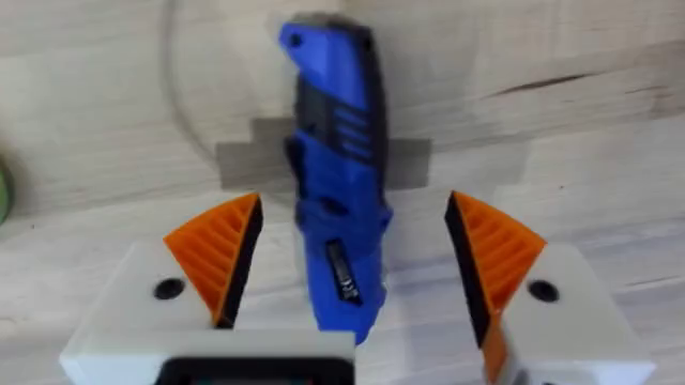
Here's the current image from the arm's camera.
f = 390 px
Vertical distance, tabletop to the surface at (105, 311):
12.9 cm
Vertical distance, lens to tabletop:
21.7 cm
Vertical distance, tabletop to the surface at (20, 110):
0.0 cm
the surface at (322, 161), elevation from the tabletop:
3.6 cm
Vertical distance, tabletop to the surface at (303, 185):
3.1 cm
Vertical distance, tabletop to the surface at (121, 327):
13.6 cm
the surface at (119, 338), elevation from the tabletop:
13.9 cm
